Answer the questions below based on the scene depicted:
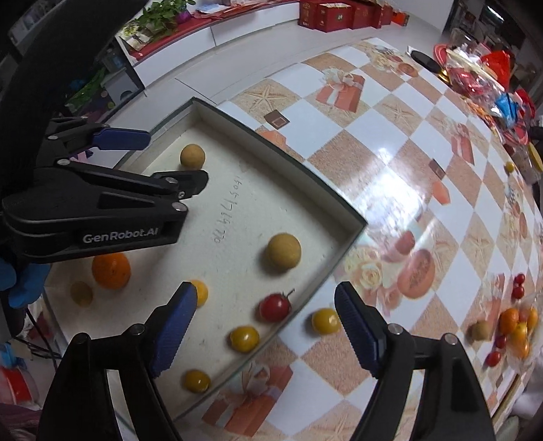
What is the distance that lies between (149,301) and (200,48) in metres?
1.54

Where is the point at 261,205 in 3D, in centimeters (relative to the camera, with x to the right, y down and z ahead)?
(-0.9, -1.3, 18.9)

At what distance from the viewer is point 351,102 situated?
0.776 feet

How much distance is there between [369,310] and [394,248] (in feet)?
0.40

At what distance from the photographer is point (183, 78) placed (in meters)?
1.09

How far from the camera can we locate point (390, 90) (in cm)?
24.8

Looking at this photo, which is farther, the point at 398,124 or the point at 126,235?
the point at 398,124

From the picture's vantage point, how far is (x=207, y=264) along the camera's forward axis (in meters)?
0.17

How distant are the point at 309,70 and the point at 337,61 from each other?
0.207 feet

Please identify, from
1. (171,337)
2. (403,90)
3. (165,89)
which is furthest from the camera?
(165,89)

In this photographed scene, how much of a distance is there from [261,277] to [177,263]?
0.07 m

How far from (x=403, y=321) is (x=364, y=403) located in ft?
0.29

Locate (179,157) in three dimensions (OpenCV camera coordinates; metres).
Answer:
(-0.087, -0.061, 0.189)

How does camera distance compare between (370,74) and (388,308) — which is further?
(370,74)

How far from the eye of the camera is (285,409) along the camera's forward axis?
0.14 meters

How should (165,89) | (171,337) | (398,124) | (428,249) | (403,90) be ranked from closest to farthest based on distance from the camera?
(171,337) < (428,249) < (398,124) < (403,90) < (165,89)

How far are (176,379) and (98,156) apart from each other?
1.35 meters

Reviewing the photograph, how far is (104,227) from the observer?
0.209 ft

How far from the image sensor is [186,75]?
3.612 ft

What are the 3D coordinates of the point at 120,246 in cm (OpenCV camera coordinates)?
(-6.2, 1.0, 7.3)

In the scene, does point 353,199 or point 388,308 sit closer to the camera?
point 388,308

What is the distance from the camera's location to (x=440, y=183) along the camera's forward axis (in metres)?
0.20

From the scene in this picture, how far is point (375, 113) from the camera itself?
231 mm
